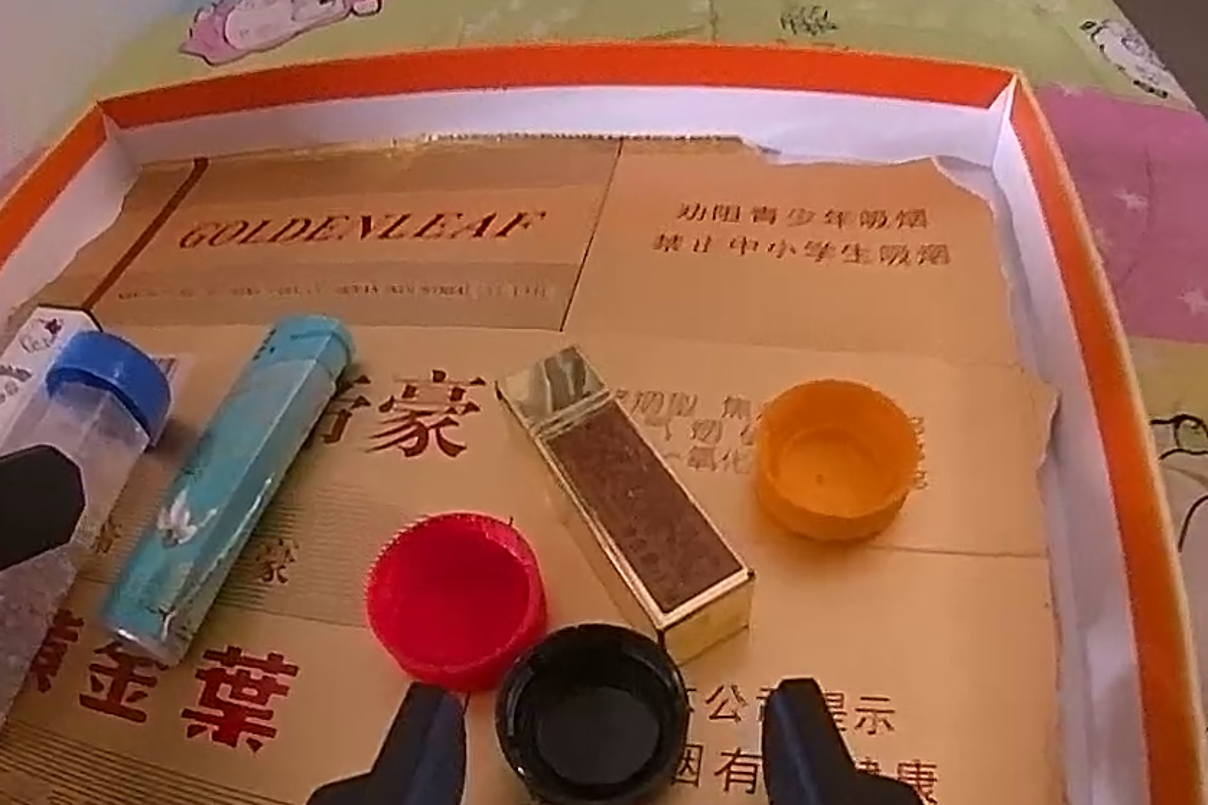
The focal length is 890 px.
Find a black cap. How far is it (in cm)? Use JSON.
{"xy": [591, 717], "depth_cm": 13.8}
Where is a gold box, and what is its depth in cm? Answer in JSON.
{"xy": [631, 501], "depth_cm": 14.7}
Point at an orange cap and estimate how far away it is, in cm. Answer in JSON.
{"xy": [840, 458], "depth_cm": 16.3}
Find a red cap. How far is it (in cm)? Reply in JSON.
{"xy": [458, 595], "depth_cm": 15.3}
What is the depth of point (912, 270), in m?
0.201
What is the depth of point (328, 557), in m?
0.168
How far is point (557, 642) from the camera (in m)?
0.141
